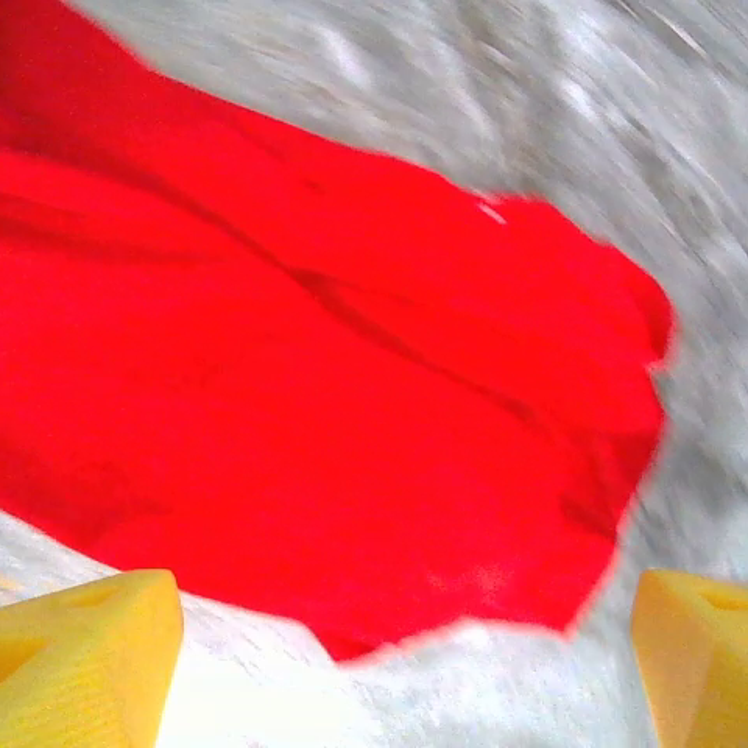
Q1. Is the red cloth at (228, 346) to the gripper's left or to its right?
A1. left

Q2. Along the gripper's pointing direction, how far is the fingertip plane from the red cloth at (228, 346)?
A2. 0.17 meters

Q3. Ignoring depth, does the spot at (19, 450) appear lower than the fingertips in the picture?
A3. no

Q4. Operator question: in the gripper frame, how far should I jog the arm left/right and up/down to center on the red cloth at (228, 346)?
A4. left: 0.08 meters, then down: 0.03 meters

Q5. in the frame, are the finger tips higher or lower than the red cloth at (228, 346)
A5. lower

